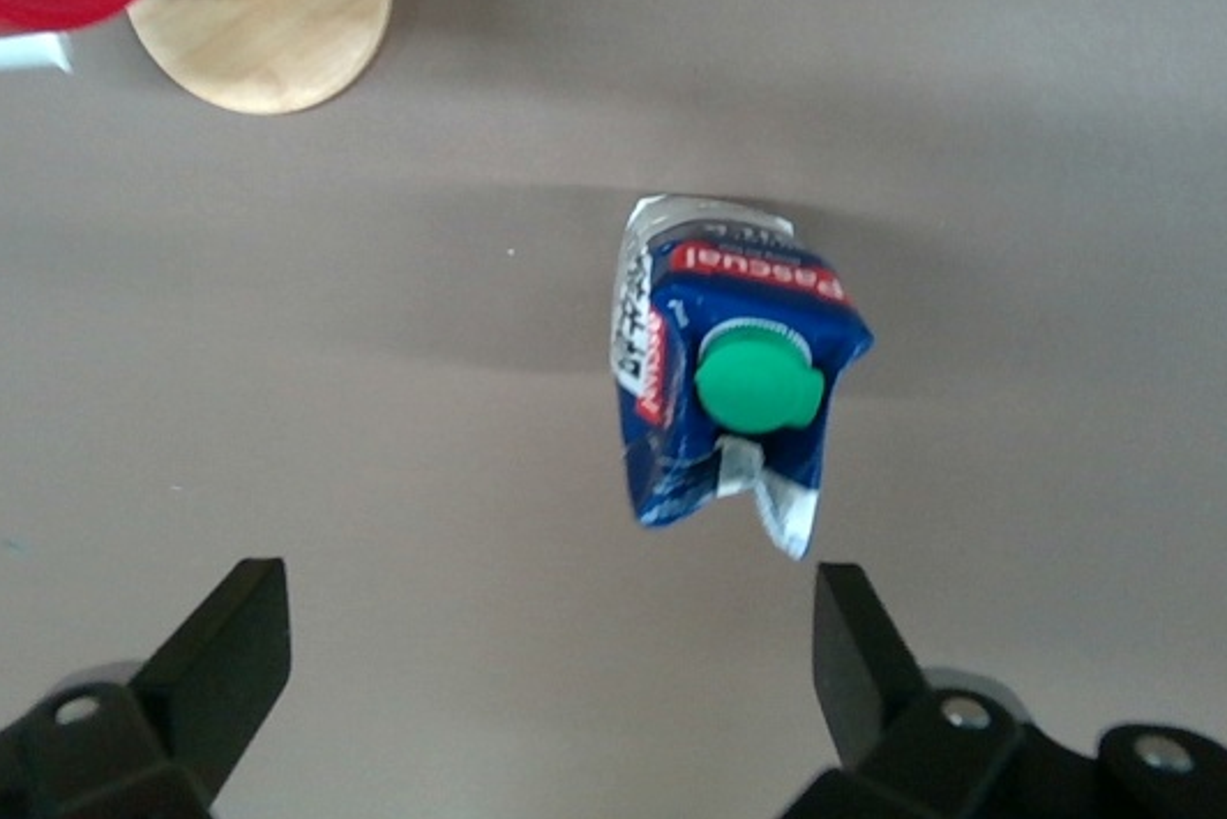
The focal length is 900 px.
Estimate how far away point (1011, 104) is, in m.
0.420
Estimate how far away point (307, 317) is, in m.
0.457
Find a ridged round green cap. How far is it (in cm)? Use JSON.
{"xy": [762, 384], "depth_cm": 25.6}
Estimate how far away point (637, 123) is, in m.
0.427
